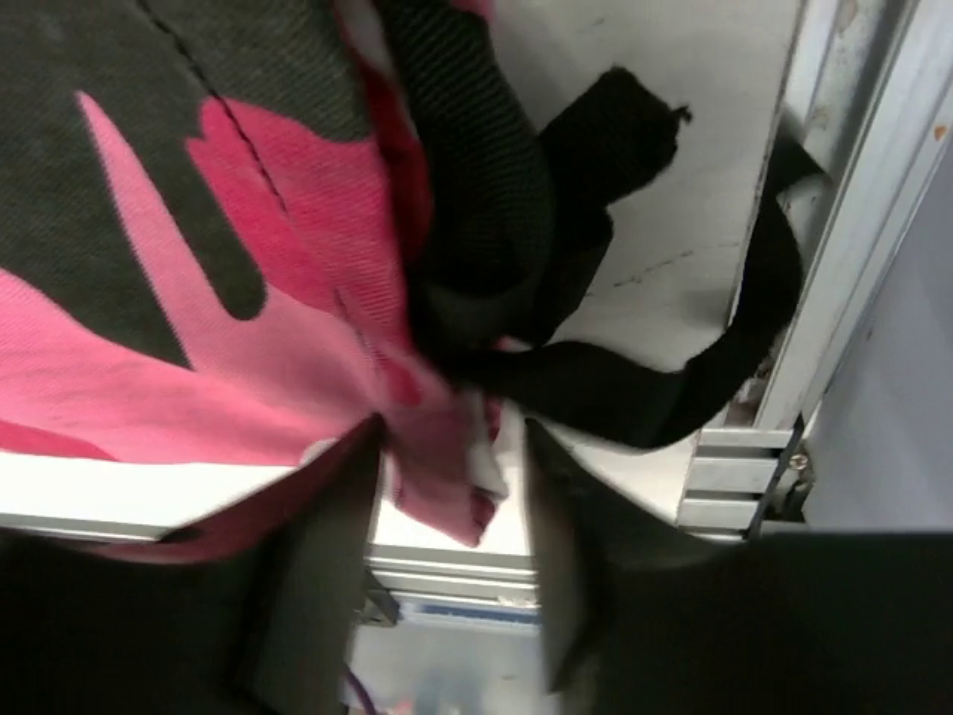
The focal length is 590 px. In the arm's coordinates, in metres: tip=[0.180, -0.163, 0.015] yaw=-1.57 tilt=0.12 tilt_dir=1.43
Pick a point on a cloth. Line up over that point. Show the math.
Cloth: at (440, 469)
Spot straight below the gripper: (452, 431)
Gap right in the picture ≈ -0.001 m
Gap up in the picture ≈ 0.006 m, after correcting for the viewing angle (in raw pixels, the point is below the landing spot)
Picture right, in the arm's axes = (cos(yaw), sin(yaw)) = (cos(-1.57), sin(-1.57)) = (0.001, -1.000)
Picture up, in the arm's axes = (-sin(yaw), cos(yaw)) = (1.000, 0.001)
Move = gap right × picture right + gap up × picture up = -0.001 × (0.001, -1.000) + 0.006 × (1.000, 0.001) = (0.006, 0.001) m
Goal = tip + move = (0.180, -0.163) + (0.006, 0.001) = (0.186, -0.162) m
Distance to move = √(0.006² + 0.001²) = 0.006 m
Already lined up (within 0.02 m)? 0.006 < 0.02, so yes
